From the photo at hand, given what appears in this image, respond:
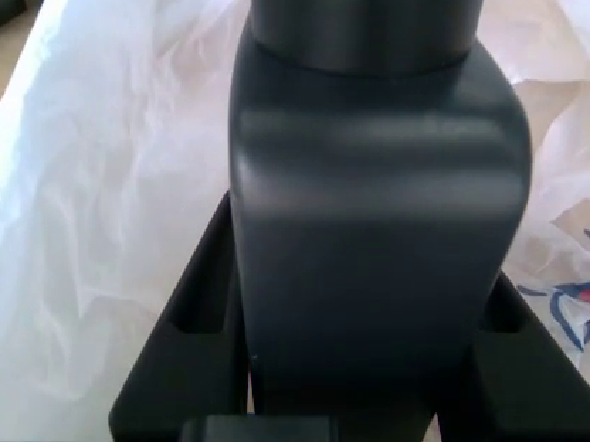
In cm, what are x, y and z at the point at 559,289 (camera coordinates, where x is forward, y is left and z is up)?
(17.3, -9.8, -2.5)

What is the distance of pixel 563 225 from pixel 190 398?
0.182 metres

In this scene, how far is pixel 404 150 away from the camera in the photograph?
5.2 centimetres

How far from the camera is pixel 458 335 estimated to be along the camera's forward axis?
0.233 feet

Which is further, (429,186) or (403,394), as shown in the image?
(403,394)

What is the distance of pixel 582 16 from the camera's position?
0.161 m

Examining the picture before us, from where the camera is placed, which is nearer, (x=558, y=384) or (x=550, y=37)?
(x=558, y=384)

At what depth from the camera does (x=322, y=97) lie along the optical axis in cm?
5.5

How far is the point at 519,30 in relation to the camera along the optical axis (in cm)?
17.8

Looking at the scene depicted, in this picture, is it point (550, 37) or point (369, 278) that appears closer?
point (369, 278)

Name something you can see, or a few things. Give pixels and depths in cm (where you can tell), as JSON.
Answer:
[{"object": "dark grey bottle", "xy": [379, 201], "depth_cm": 5.4}, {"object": "bag", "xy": [90, 242]}]

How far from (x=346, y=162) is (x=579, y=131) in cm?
18.7

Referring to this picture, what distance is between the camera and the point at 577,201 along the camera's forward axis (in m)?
0.199

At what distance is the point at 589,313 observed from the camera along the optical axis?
165mm

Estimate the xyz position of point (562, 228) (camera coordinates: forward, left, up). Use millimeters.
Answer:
(195, -112, -3)

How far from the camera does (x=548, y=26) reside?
171 millimetres

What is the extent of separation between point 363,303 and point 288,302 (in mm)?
10

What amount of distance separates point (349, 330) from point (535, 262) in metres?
0.144
